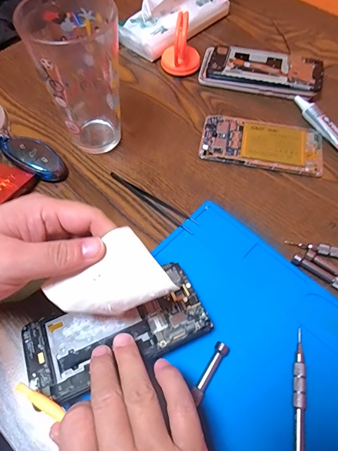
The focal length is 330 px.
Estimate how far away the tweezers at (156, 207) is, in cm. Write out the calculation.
Opposite edges: (110, 174), (198, 225)
Real span across the view ≈ 11.1 cm
Span in pixels = √((198 − 110)² + (225 − 174)²) = 102 px
Depth = focal length × real span ÷ span in pixels = 330 × 11.1 ÷ 102 = 35.9 cm
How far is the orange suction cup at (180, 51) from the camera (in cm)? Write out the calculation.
Opposite edges: (188, 12), (164, 71)
Real span across the view ≈ 8.6 cm
Span in pixels = √((188 − 164)² + (71 − 12)²) = 64 px
Depth = focal length × real span ÷ span in pixels = 330 × 8.6 ÷ 64 = 44.3 cm
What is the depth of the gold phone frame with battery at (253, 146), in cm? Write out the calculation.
Opposite edges: (201, 136), (323, 155)
Real span across the view ≈ 14.8 cm
Span in pixels = √((323 − 201)² + (155 − 136)²) = 123 px
Depth = focal length × real span ÷ span in pixels = 330 × 14.8 ÷ 123 = 39.7 cm
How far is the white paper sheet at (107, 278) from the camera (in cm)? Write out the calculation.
Opposite edges: (62, 311), (144, 245)
Real span across the view ≈ 7.5 cm
Span in pixels = √((144 − 62)² + (311 − 245)²) = 105 px
Depth = focal length × real span ÷ span in pixels = 330 × 7.5 ÷ 105 = 23.6 cm
